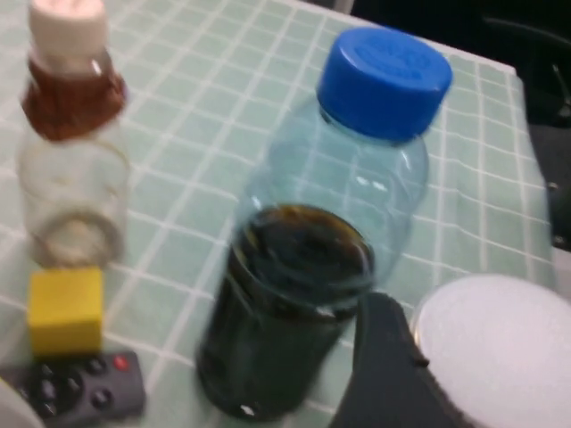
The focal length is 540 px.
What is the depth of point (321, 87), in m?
0.169
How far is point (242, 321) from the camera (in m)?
0.233
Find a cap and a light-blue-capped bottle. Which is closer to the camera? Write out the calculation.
Cap: at (385, 82), depth ≈ 15.4 cm
Light-blue-capped bottle: at (334, 192), depth ≈ 18.6 cm
Comparison: 15.4 < 18.6
Answer: cap
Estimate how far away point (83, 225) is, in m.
0.304
